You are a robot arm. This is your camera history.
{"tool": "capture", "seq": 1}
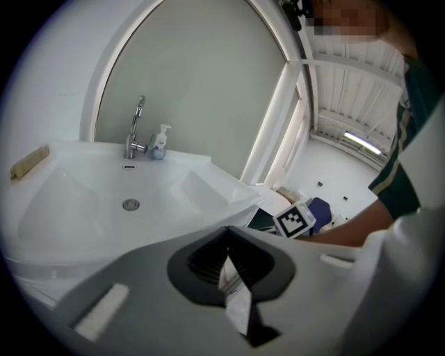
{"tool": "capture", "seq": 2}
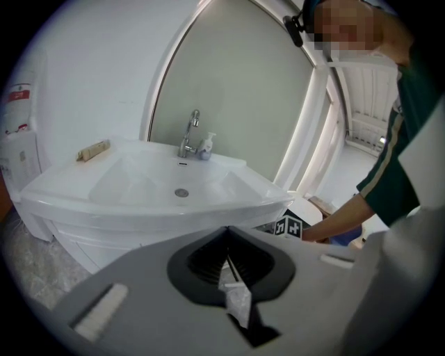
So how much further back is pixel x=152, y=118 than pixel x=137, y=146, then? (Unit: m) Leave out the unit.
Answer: 0.103
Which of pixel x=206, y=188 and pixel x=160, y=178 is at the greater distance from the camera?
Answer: pixel x=206, y=188
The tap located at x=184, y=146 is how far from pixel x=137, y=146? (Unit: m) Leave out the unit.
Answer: 0.254
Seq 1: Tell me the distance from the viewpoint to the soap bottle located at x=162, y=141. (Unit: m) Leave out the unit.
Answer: 0.429
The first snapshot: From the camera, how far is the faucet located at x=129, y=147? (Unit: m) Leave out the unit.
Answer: 0.343
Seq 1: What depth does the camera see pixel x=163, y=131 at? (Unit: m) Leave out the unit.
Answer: 0.422
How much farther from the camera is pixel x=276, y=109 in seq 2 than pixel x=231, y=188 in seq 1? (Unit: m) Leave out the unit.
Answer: 0.394
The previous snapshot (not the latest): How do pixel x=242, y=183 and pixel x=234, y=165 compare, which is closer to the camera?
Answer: pixel x=242, y=183
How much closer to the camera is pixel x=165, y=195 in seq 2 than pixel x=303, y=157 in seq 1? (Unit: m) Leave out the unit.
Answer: 2.941
